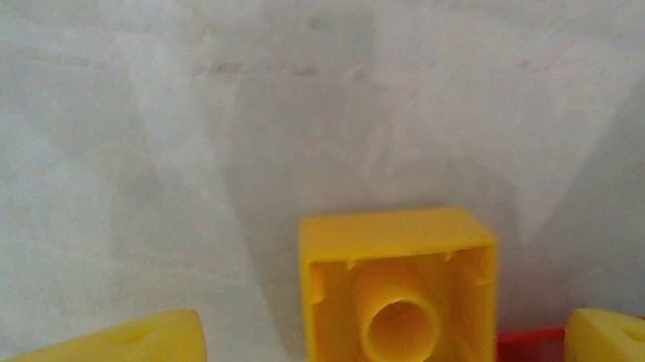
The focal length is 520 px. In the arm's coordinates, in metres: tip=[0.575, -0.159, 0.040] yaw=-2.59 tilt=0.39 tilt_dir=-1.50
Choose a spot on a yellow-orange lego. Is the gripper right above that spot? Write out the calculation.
Yellow-orange lego: pixel (401, 283)
Spot straight below the gripper: (384, 336)
Offset right in the picture ≈ 0.002 m
Offset up in the picture ≈ 0.011 m
Picture right, in the arm's axes = (cos(yaw), sin(yaw)) = (cos(-2.59), sin(-2.59)) = (-0.852, -0.524)
Picture up, in the arm's axes = (-sin(yaw), cos(yaw)) = (0.524, -0.852)
Move = offset right × picture right + offset up × picture up = 0.002 × (-0.852, -0.524) + 0.011 × (0.524, -0.852) = (0.004, -0.010) m
New position = tip + move = (0.575, -0.159) + (0.004, -0.010) = (0.579, -0.169) m
Distance to move = √(0.004² + (-0.010)²) = 0.011 m
Lined up (within 0.02 m)? 0.011 < 0.02, so yes
